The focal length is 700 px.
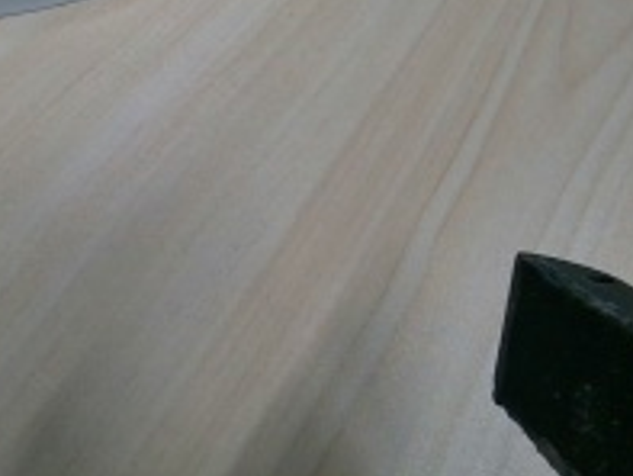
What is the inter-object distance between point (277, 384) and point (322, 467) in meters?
0.017

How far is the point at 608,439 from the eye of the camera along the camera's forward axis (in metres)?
0.078

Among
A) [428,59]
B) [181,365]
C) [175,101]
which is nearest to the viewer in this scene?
[181,365]

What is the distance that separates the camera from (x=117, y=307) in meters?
0.129

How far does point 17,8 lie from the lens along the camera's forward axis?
152mm

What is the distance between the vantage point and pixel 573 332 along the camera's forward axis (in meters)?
0.082

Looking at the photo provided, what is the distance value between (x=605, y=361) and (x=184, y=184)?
0.300ft

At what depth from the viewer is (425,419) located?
0.446 feet

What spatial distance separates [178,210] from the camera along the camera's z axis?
0.142m

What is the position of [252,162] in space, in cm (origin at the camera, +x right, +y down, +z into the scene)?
(-1.4, -1.6, 15.2)

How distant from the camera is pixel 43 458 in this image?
0.114 metres

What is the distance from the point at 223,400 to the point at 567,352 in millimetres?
65

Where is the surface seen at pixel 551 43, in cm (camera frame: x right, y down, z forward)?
(5.7, -4.9, 19.1)

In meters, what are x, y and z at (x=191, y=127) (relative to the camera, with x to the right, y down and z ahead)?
(-0.028, -0.025, 0.152)

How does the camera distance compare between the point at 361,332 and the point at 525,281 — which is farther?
the point at 361,332

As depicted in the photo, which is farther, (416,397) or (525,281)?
(416,397)

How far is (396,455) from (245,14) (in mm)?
107

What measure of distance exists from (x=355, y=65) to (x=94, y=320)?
3.46 inches

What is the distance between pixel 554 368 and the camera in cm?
8.4

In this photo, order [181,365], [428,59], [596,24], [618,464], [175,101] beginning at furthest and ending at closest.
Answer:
1. [596,24]
2. [428,59]
3. [175,101]
4. [181,365]
5. [618,464]

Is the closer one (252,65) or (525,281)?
(525,281)

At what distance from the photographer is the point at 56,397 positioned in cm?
11.9
